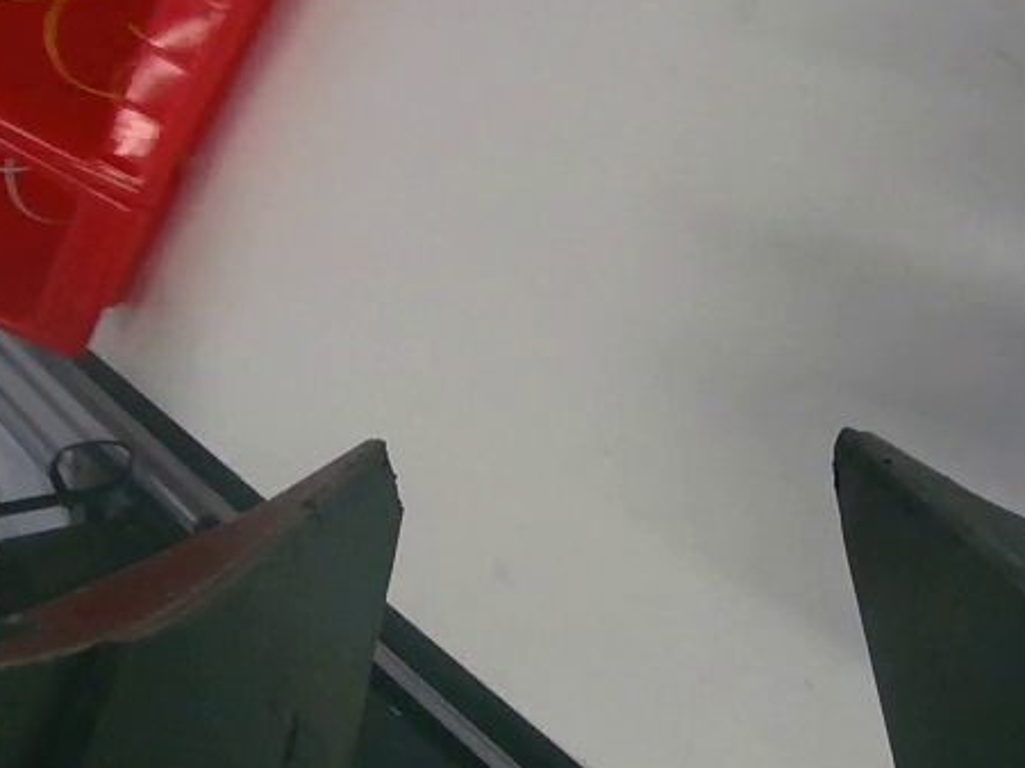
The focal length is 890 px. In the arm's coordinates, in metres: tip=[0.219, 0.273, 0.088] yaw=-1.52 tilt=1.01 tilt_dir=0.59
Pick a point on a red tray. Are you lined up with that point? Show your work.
Red tray: at (28, 253)
Going straight down, the gripper lands at: (838, 406)
Gap right in the picture ≈ -0.433 m
Gap up in the picture ≈ 0.050 m
Picture right, in the arm's axes = (cos(yaw), sin(yaw)) = (cos(-1.52), sin(-1.52)) = (0.051, -0.999)
Picture up, in the arm's axes = (-sin(yaw), cos(yaw)) = (0.999, 0.051)
Move = gap right * picture right + gap up * picture up = -0.433 * (0.051, -0.999) + 0.050 * (0.999, 0.051) = (0.028, 0.435) m
New position = tip + move = (0.219, 0.273) + (0.028, 0.435) = (0.247, 0.708) m
Distance to move = sqrt(0.028^2 + 0.435^2) = 0.436 m
Lined up (within 0.02 m)? 0.436 >= 0.02, so no
